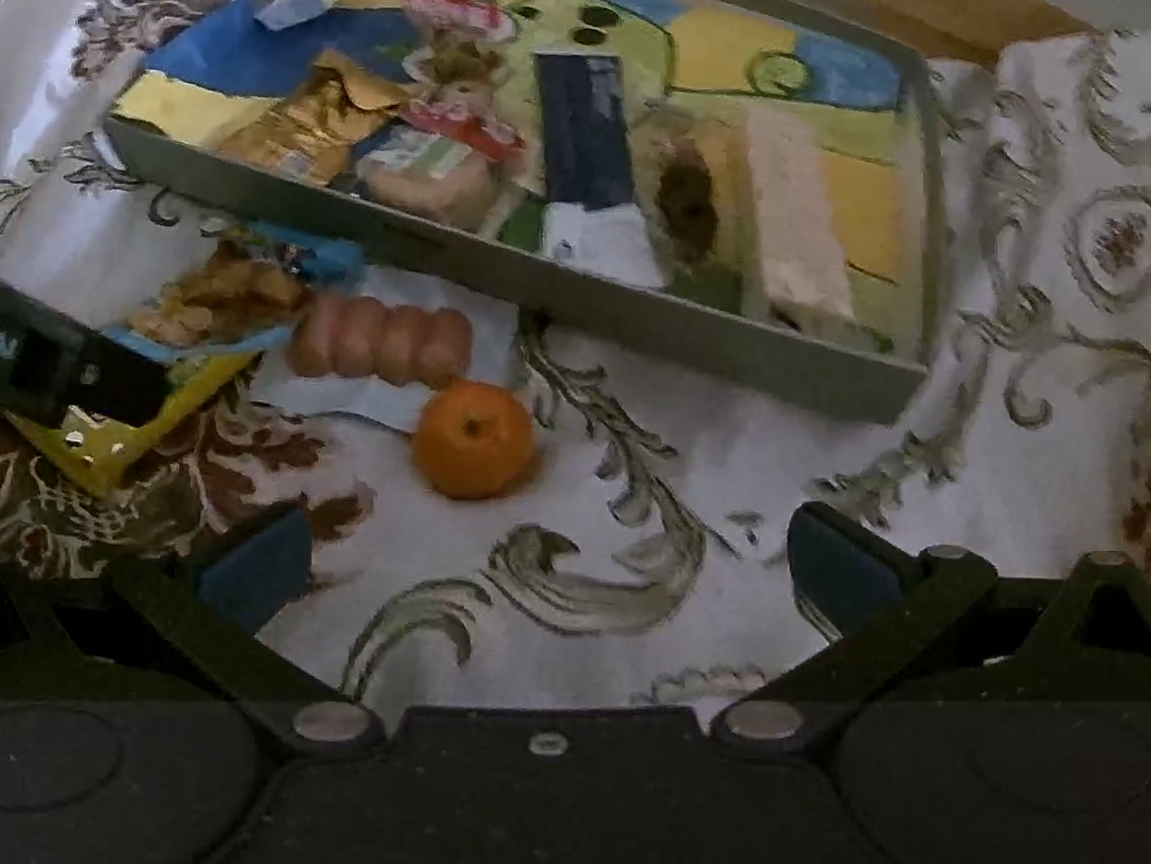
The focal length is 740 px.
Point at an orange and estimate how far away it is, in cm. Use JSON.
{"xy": [474, 440], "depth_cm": 21.9}
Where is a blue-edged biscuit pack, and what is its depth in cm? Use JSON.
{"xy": [225, 293], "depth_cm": 24.0}
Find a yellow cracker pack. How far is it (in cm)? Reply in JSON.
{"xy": [92, 445], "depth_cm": 19.3}
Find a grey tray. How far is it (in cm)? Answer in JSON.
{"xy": [640, 306], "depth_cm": 24.4}
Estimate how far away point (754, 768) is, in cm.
4.7
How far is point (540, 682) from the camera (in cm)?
15.9
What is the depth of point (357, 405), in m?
0.242
